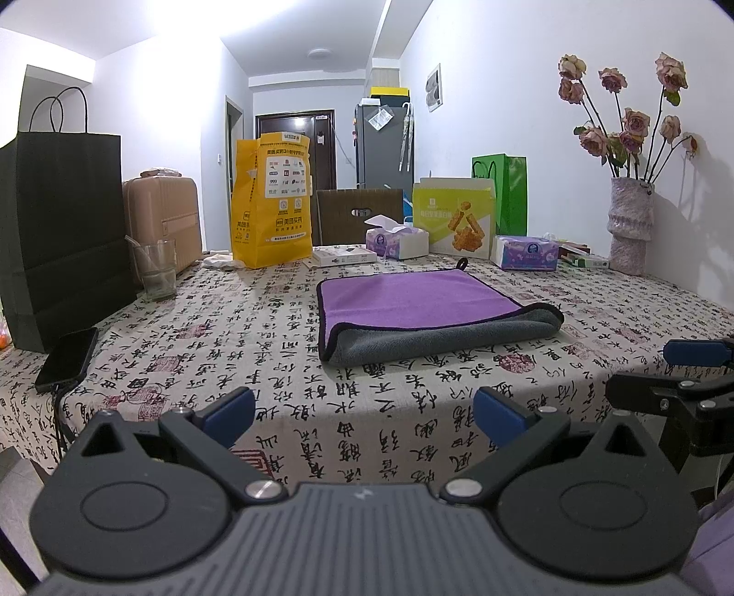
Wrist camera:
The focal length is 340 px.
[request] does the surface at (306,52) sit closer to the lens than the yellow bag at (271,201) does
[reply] No.
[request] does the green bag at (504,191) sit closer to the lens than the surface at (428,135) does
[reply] Yes.
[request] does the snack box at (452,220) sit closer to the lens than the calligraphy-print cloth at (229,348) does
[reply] No.
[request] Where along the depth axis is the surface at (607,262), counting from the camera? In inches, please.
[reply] About 28.0 inches.
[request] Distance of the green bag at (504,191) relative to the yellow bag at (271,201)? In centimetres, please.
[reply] About 56.8 centimetres.
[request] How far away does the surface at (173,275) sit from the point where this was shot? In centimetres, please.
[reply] About 56.2 centimetres.
